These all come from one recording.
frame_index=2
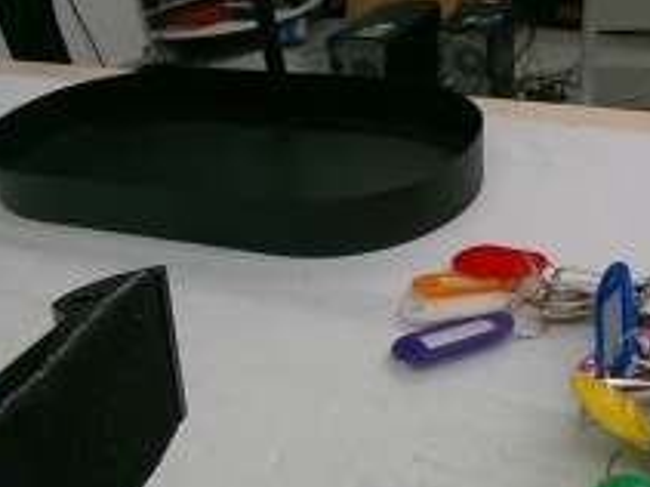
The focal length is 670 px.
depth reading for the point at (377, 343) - 25.4 cm.
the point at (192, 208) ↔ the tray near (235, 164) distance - 8.5 cm.
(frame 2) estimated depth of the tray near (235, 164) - 40.1 cm.
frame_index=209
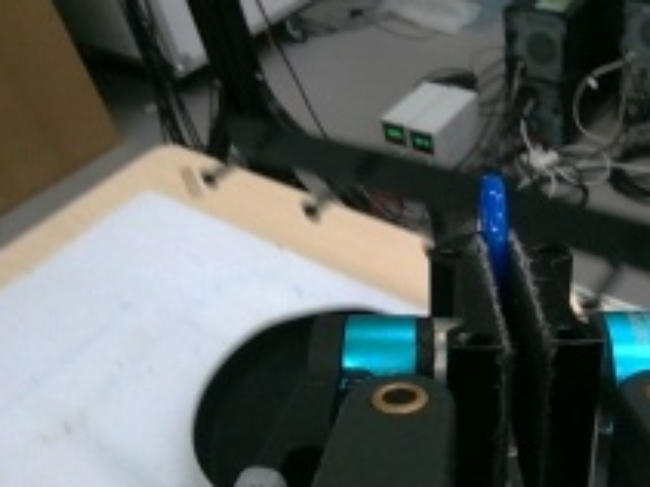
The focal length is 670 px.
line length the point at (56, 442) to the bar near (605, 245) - 39.9 cm.
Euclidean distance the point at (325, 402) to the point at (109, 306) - 53.3 cm.
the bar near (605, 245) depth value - 24.6 cm.
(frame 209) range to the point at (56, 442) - 48.4 cm.
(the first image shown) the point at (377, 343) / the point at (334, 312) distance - 2.7 cm.
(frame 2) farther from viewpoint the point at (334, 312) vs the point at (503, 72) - The point at (503, 72).
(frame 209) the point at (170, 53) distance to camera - 222.7 cm.
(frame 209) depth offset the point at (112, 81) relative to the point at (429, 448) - 250.1 cm.
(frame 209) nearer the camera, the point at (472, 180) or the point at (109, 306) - The point at (472, 180).
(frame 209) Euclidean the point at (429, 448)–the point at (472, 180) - 22.7 cm.
